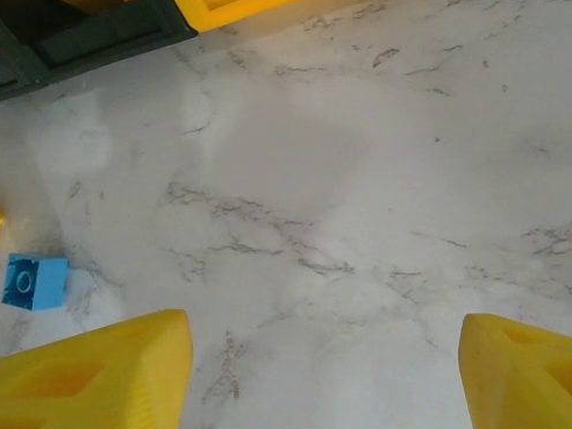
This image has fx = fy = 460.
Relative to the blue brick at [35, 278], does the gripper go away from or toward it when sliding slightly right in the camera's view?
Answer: away from
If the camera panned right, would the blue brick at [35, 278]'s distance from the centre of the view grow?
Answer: yes
